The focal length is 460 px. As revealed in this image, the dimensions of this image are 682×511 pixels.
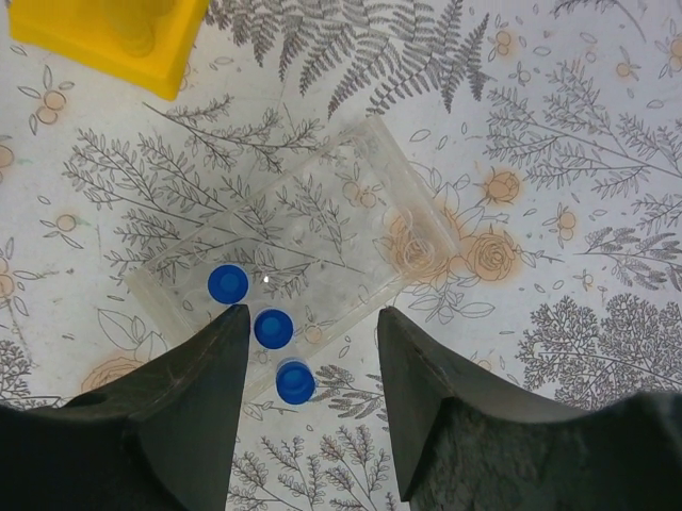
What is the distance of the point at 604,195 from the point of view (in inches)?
10.94

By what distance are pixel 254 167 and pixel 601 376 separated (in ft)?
0.76

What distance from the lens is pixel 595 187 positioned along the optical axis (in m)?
0.28

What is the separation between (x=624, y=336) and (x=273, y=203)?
0.22 m

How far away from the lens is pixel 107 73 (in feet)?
0.71

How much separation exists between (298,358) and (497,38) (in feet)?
0.68

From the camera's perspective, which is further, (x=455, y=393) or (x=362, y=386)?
(x=362, y=386)

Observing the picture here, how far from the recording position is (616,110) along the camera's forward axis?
0.28m

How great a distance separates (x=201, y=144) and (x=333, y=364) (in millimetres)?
131

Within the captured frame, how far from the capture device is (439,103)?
0.26 meters

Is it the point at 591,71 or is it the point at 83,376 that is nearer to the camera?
the point at 83,376

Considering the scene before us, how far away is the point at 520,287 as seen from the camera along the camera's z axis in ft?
0.87

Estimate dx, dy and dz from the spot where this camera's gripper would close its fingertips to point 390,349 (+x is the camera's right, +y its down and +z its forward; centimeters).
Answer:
(2.2, 0.5, -2.5)

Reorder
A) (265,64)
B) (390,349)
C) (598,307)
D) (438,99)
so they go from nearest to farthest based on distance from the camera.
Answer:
(390,349), (265,64), (438,99), (598,307)

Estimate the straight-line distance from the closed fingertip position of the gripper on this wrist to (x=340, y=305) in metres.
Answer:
0.09

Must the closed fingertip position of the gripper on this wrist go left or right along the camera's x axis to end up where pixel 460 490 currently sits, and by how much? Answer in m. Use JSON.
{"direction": "right", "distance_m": 0.026}

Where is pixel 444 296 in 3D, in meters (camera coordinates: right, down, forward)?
(0.056, 0.022, 0.255)

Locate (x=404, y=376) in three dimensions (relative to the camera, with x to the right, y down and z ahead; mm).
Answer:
(14, 27, 103)

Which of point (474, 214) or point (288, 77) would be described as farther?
point (474, 214)

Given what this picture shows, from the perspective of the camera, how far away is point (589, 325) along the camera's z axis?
0.28 metres

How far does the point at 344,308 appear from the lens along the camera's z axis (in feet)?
0.79

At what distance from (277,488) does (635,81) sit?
0.31 metres

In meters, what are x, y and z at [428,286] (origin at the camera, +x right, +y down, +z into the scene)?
(0.047, 0.017, 0.253)

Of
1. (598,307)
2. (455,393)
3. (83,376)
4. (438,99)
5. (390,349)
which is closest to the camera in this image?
(455,393)

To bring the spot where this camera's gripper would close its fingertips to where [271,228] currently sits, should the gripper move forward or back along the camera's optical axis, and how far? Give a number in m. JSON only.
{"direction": "forward", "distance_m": 0.085}

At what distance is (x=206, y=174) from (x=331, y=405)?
13.5 cm

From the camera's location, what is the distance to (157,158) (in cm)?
22.2
